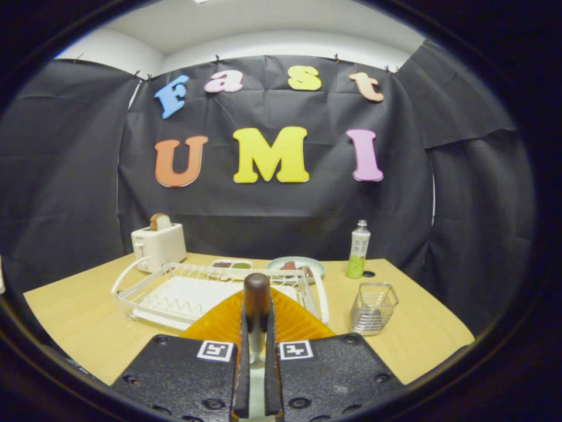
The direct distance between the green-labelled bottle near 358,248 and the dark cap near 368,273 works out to 0.14 metres.
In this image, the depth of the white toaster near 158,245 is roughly 0.50 metres.
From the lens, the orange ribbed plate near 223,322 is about 0.08 metres away.
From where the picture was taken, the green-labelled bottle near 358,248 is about 0.57 metres away.
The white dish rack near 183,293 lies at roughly 0.39 metres from the camera.
